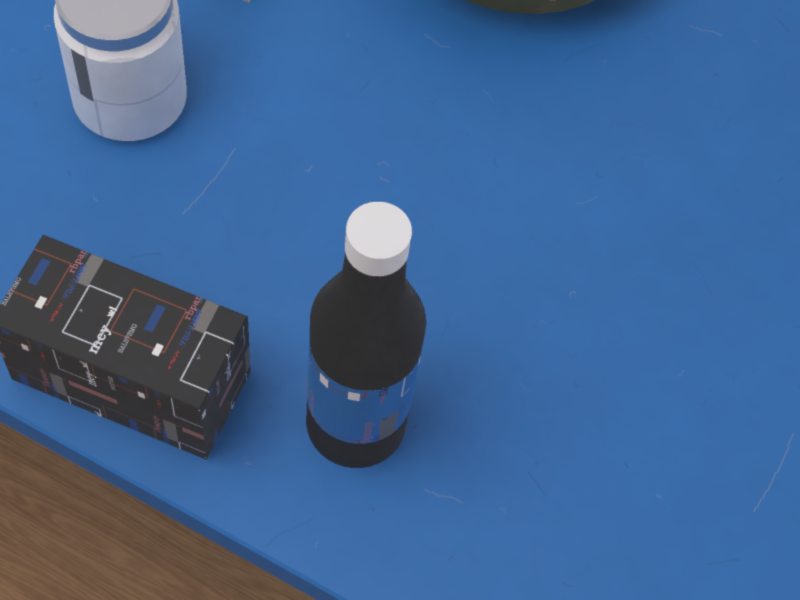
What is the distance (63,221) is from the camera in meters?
0.919

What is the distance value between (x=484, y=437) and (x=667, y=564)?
129mm

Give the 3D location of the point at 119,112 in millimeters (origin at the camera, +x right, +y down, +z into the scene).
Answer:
(-176, -118, 914)

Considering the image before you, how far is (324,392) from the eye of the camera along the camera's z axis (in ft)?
2.557

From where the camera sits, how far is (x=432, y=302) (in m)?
0.912

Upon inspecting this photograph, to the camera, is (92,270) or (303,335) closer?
(92,270)

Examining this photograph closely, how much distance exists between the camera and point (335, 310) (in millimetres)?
720

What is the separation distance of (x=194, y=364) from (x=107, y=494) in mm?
911

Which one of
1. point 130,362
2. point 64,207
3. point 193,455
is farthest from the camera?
point 64,207

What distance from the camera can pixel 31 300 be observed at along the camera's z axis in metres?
0.807

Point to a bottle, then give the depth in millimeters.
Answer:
[365,343], 722 millimeters

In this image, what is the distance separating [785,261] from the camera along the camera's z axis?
3.098ft

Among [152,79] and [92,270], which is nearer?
[92,270]

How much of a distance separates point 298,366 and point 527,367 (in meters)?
0.141

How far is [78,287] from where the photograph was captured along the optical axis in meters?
0.813

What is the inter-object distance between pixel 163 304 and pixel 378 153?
0.698 ft

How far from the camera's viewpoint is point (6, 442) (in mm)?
1680

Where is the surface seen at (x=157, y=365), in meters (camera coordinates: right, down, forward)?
(-0.132, 0.036, 0.795)
